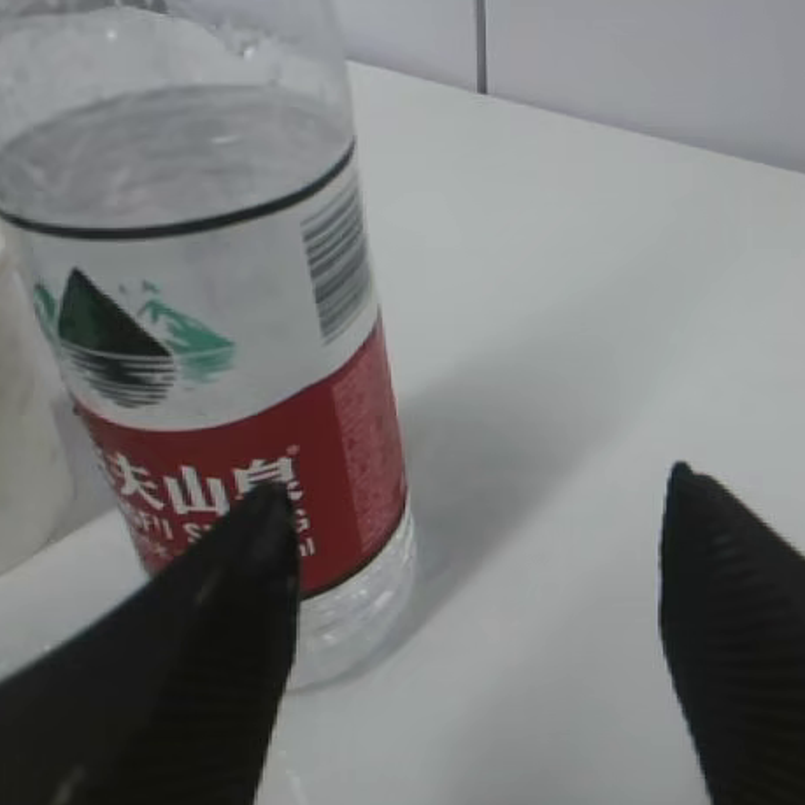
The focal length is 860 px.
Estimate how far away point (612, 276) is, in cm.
34.7
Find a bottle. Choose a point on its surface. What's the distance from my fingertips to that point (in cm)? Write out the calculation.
Where the fingertips would meet: at (477, 536), depth ≈ 12.1 cm
Bottle: at (153, 123), depth ≈ 12.4 cm
Forward = object depth − fingertip depth = 12.4 − 12.1 = 0.3 cm
Right of the fingertips ≈ -4.6 cm
Down from the fingertips ≈ -5.9 cm
Straight-line distance = √(forward² + right² + down²) = √(0.3² + (-4.6)² + (-5.9)²) = 7.5 cm
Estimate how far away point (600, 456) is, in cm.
26.3
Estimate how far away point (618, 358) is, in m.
0.30
